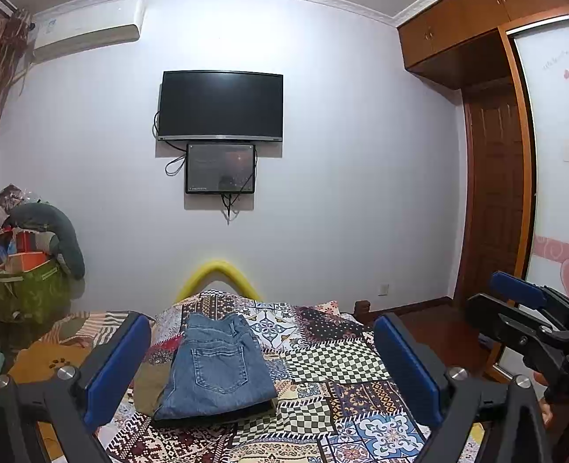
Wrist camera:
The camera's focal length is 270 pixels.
Please tell me the depth of pixel (160, 266) as seen from the camera. (Unit: m)

1.51 m

Could you work out the distance between pixel (432, 236) and pixel (271, 188) in m?

1.48 m

What depth would a depth sensor at the camera report for pixel (271, 188) in m?

1.64 m

How far away does pixel (222, 137) sit from the point where this was shot in m?

1.44 m

distance camera pixel (432, 236)
(Unit: m)

2.11 m

Find the depth of pixel (331, 431). (Unit: m)

0.41 m

